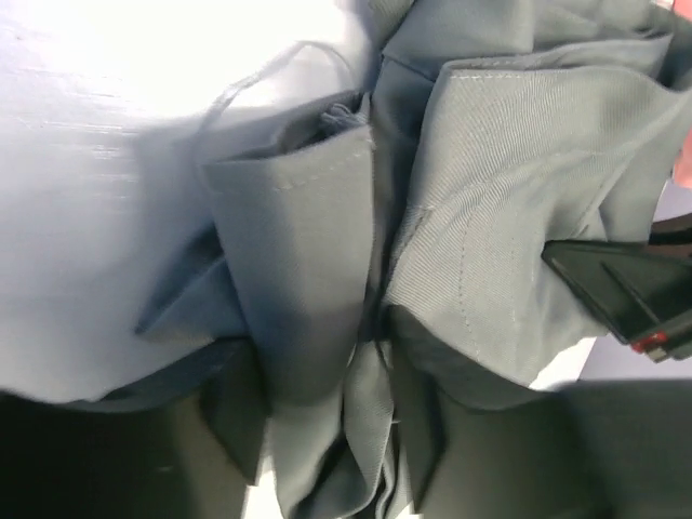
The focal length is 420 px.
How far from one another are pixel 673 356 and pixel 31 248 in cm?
30.6

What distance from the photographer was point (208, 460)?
78mm

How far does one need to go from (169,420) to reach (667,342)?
0.279m

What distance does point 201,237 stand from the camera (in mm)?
119

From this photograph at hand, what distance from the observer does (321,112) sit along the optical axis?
0.123 m

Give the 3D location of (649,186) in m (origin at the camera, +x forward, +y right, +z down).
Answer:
(0.223, 0.161, -0.041)

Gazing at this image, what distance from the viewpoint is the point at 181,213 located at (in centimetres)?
11.1

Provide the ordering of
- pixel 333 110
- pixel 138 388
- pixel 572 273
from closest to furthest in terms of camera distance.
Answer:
pixel 138 388 < pixel 333 110 < pixel 572 273

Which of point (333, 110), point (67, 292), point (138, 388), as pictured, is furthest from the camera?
point (333, 110)

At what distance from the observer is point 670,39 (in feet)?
0.664

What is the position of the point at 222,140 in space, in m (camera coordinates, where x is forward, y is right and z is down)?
(0.112, -0.033, -0.033)

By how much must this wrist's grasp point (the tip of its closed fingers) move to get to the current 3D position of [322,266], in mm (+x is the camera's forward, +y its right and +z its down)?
(-36, -1, -16)

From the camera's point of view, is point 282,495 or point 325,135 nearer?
point 325,135

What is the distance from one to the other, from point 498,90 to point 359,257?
2.81 inches

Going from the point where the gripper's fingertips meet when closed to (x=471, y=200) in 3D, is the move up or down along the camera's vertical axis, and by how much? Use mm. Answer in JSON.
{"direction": "up", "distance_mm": 40}

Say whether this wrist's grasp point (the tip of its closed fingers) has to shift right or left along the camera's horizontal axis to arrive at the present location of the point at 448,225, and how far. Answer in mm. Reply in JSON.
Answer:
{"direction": "right", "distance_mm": 41}

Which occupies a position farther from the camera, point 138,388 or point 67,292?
point 67,292

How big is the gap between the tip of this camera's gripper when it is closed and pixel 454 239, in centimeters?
5.3

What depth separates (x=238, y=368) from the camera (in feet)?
0.325

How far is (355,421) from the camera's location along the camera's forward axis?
14.7 centimetres

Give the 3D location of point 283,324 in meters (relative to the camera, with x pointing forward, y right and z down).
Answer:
(0.116, -0.017, 0.017)

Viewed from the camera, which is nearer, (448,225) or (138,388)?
(138,388)

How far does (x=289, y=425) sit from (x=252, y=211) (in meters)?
0.076

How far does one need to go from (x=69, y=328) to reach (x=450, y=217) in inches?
4.66

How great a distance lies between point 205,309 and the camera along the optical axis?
11.6cm

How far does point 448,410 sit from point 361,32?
11.4cm

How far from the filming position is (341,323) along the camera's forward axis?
0.126 meters
